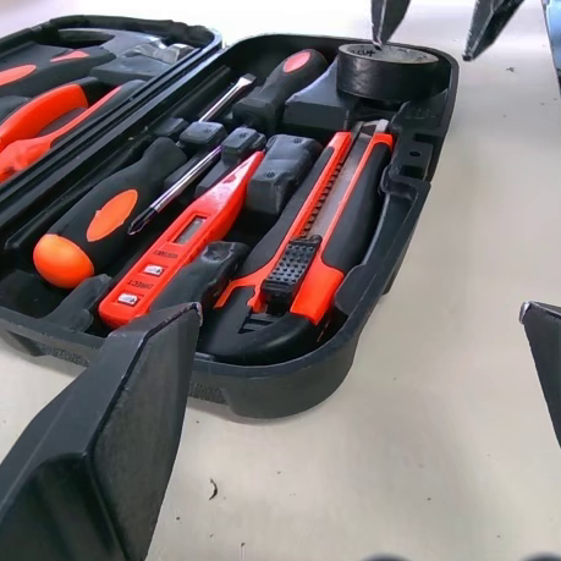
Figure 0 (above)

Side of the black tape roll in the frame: right.
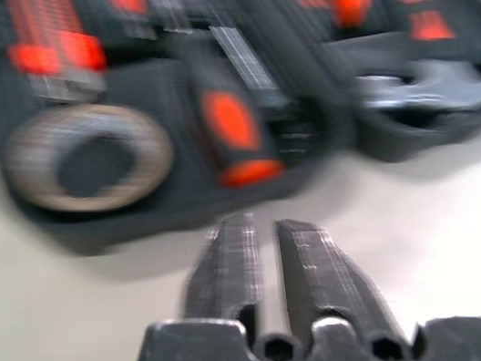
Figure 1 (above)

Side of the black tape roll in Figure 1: left.
